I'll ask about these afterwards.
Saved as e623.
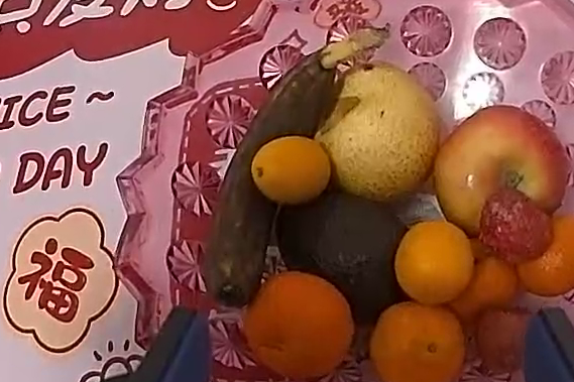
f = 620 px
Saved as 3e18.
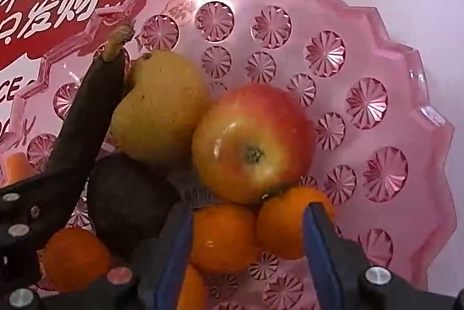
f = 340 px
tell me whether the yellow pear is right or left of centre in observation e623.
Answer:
right
